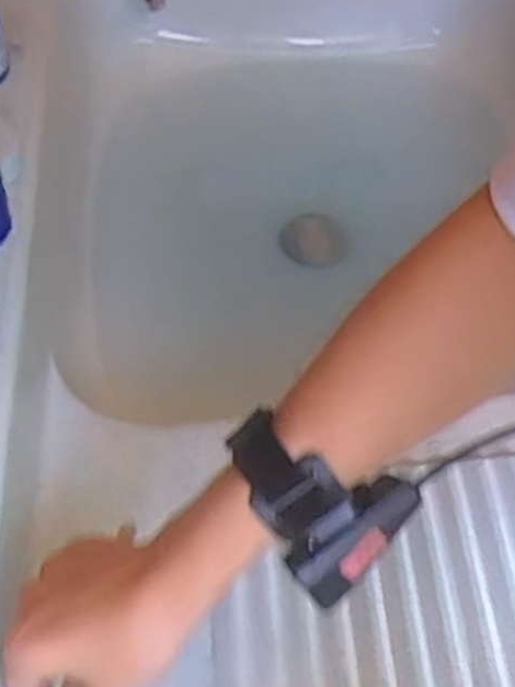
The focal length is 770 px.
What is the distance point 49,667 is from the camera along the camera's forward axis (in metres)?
0.322

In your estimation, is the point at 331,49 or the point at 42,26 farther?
the point at 331,49

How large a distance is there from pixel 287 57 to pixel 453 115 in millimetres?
210

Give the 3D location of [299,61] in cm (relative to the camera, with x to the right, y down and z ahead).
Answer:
(4.6, -30.7, 89.0)

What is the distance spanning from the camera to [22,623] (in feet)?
1.071

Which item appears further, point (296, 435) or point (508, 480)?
point (508, 480)

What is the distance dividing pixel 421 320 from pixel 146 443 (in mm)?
239

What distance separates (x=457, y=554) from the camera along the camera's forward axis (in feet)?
1.390

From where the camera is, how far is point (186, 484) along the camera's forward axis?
46.9cm

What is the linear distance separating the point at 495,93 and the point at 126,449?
0.686m

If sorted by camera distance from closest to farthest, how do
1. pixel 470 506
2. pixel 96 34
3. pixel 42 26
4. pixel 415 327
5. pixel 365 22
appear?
1. pixel 415 327
2. pixel 470 506
3. pixel 42 26
4. pixel 96 34
5. pixel 365 22

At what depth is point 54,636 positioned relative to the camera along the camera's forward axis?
0.321m

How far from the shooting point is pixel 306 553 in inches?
13.35

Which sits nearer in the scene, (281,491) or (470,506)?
(281,491)

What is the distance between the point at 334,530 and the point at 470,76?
2.417 feet

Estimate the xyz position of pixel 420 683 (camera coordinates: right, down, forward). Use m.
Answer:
(0.085, 0.177, 0.384)

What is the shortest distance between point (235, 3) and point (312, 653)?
0.694m

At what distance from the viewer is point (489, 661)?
0.388 m

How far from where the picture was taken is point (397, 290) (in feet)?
1.018

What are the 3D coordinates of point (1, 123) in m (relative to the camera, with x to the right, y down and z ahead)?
(-0.168, -0.142, 0.520)

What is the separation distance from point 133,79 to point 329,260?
275 mm

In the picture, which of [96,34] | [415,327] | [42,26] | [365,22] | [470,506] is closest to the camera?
[415,327]

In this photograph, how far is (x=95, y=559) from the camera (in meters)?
0.347
